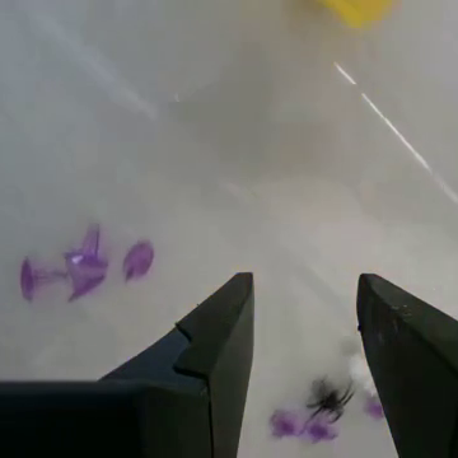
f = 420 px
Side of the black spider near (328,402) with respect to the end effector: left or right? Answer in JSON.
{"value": "right"}
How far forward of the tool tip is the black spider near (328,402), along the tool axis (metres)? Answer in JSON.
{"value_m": 0.122}
